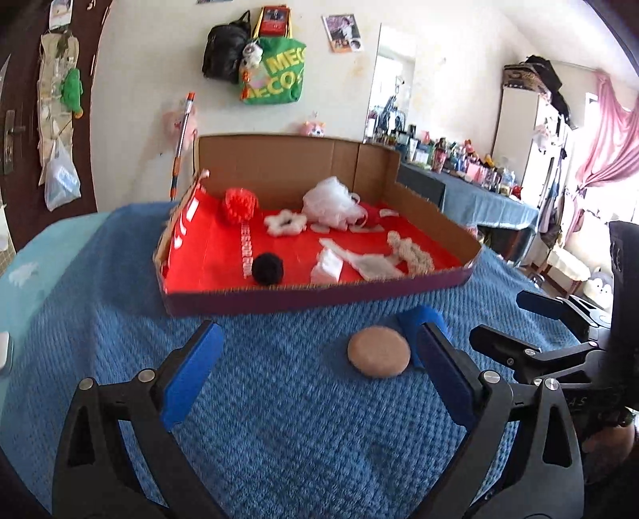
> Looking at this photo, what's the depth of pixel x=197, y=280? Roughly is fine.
It's about 22 cm away.
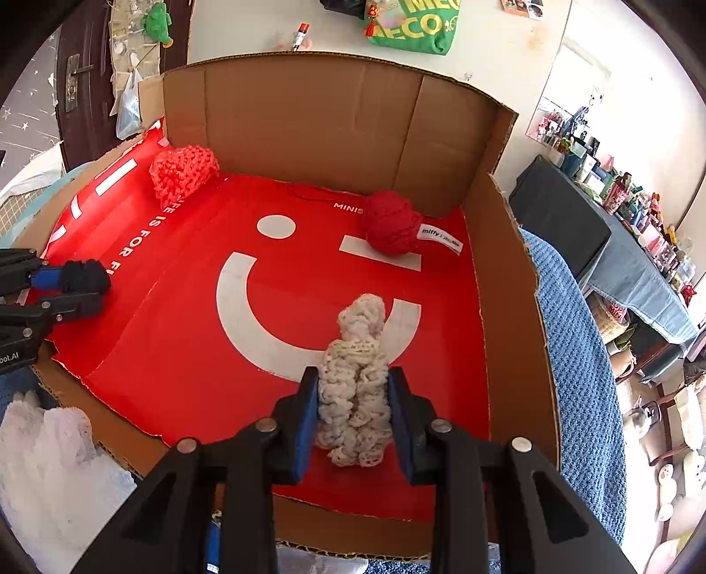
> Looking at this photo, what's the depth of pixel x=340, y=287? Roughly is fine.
It's about 18 cm away.
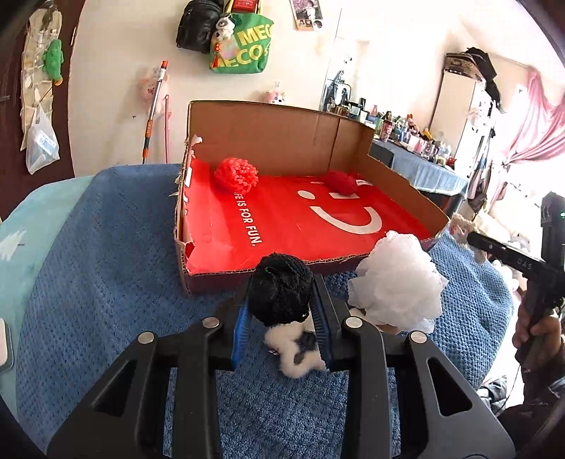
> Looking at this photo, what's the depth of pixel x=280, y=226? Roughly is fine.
It's about 28 cm away.
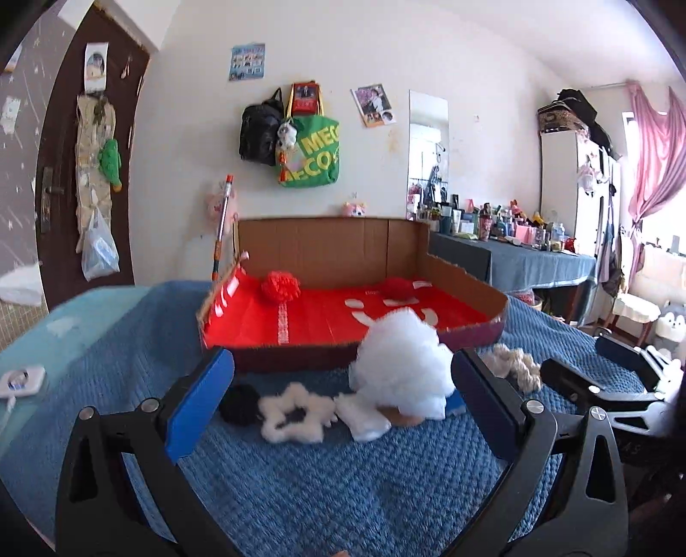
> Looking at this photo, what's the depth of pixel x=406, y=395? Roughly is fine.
It's about 17 cm away.
